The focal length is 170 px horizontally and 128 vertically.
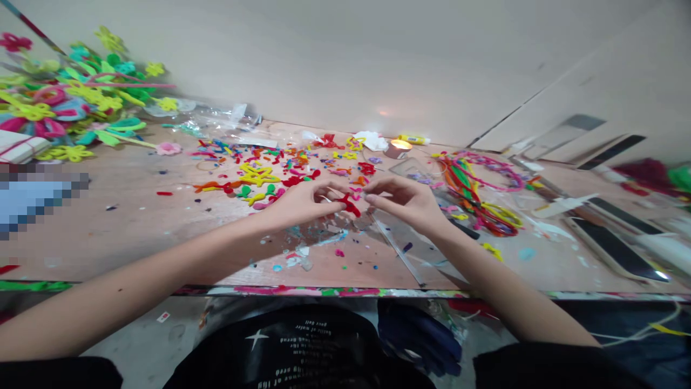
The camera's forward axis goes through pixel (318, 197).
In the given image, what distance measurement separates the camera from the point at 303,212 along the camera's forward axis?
19.1 centimetres

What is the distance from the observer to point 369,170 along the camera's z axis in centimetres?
42.3

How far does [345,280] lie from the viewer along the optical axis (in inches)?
9.12

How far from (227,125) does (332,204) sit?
1.395 ft

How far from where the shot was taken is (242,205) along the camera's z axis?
0.292m

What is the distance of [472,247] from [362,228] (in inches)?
5.55

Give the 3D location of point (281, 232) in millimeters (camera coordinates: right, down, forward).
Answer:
(-56, 72, 264)

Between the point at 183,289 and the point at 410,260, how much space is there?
30.8 centimetres

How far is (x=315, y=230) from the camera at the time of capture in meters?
0.278

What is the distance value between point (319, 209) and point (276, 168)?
227mm

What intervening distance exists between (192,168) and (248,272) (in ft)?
0.933

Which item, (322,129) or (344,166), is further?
(322,129)

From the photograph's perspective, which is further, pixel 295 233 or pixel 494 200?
pixel 494 200

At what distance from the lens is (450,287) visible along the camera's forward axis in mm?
249

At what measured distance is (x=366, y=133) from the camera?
0.533 meters

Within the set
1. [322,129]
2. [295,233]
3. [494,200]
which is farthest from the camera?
[322,129]

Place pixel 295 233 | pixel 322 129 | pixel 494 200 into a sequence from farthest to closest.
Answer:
pixel 322 129 > pixel 494 200 > pixel 295 233

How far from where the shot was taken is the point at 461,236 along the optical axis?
0.655ft

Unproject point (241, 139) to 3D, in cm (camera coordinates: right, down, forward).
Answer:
(-18.9, -18.7, 42.7)

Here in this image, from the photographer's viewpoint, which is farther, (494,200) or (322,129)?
(322,129)

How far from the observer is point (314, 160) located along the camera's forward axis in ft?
1.381

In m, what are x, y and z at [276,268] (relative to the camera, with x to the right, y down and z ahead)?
(-0.054, 0.125, 0.227)

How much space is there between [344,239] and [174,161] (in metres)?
0.384
